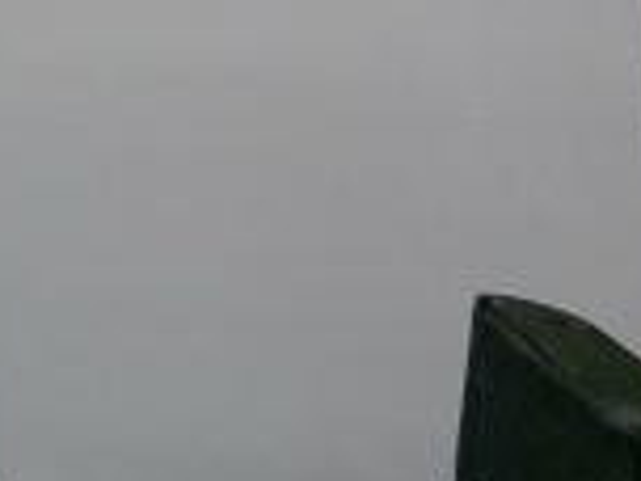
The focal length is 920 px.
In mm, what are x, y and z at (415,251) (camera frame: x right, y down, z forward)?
(22, 3, 235)

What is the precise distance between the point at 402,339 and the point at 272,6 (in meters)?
0.201

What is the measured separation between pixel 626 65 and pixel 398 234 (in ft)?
0.357

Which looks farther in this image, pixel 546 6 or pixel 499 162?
pixel 546 6

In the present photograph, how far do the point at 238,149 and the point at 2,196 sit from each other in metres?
0.074

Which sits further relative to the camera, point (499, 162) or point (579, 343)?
point (499, 162)

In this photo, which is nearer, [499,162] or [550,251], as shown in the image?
[550,251]

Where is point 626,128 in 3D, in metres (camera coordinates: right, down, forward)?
(0.082, -0.030, 0.274)

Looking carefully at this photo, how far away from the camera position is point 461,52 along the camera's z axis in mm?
321

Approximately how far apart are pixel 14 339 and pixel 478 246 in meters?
0.117

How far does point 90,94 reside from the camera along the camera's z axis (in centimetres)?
32.3

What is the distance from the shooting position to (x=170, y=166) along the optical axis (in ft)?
0.917

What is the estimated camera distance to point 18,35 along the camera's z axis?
14.76 inches

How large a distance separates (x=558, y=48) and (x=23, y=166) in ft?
0.578

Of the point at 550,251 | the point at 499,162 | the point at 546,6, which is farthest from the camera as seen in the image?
the point at 546,6

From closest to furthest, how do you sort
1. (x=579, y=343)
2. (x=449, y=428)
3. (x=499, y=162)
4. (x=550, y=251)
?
(x=579, y=343) → (x=449, y=428) → (x=550, y=251) → (x=499, y=162)

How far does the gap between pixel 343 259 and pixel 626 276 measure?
6.4cm

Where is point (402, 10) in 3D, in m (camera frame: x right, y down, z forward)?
(0.028, -0.083, 0.354)

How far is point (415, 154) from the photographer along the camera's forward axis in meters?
0.272

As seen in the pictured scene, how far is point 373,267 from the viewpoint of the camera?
0.231 meters

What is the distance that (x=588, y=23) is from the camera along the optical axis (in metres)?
0.331

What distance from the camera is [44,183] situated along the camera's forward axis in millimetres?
279

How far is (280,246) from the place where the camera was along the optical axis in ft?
0.793
